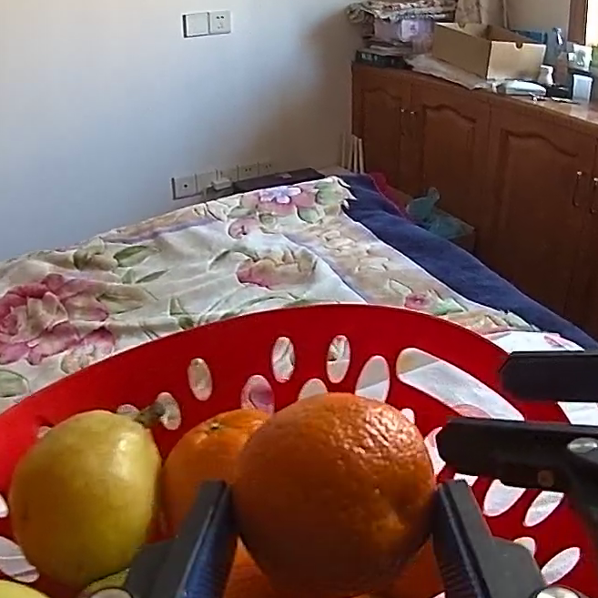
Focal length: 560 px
Q: the mandarin at column 336, row 477, width
A: 4.0 cm
